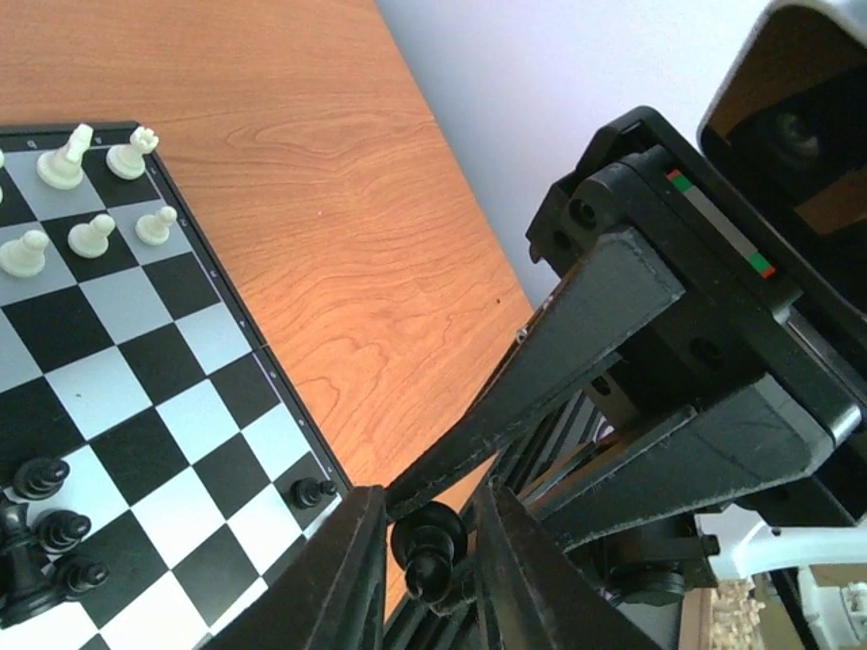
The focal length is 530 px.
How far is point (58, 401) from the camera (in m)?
0.212
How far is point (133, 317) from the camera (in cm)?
24.8
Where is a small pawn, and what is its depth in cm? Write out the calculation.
Pixel: (88, 237)
Edge pixels: (87, 224), (101, 254)
Span in the image = sqrt((101 - 87)^2 + (254 - 224)^2) = 33 px
Physical span ≈ 1.4 cm
Distance = focal length * physical span / span in the image = 530 * 1.4 / 33 = 22.5 cm
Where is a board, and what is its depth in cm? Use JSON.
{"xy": [142, 378], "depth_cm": 24.1}
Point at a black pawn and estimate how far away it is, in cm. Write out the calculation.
Pixel: (41, 477)
Edge pixels: (41, 458), (41, 499)
Span in the image = 499 - 458 = 41 px
Physical span ≈ 1.5 cm
Distance = focal length * physical span / span in the image = 530 * 1.5 / 41 = 19.4 cm
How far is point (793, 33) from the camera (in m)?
0.066
